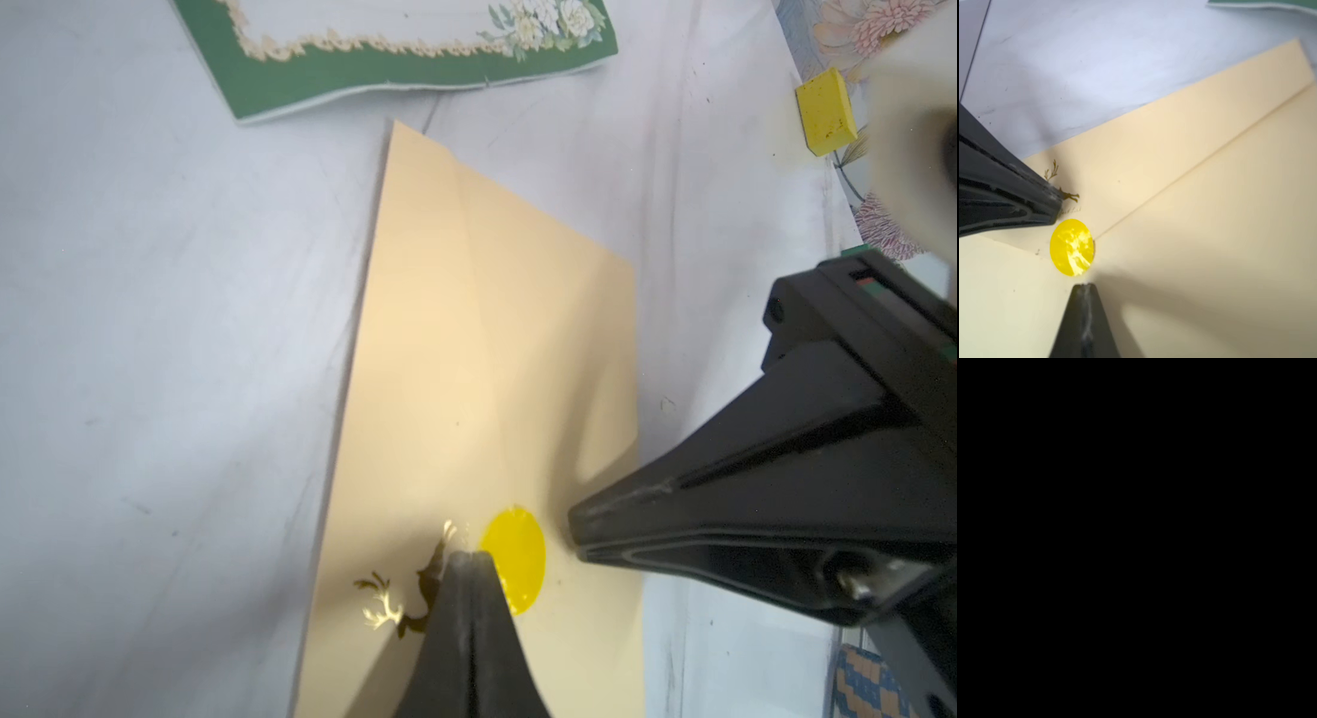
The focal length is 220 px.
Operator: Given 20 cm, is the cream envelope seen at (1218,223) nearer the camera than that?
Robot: Yes
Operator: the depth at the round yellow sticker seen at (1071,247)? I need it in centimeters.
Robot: 9.8
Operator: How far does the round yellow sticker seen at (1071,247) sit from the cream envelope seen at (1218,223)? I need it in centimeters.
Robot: 6.1
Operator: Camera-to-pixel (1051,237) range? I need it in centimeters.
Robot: 10.1
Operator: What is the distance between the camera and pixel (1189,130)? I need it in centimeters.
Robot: 9.8
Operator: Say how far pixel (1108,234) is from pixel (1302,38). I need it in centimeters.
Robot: 9.9
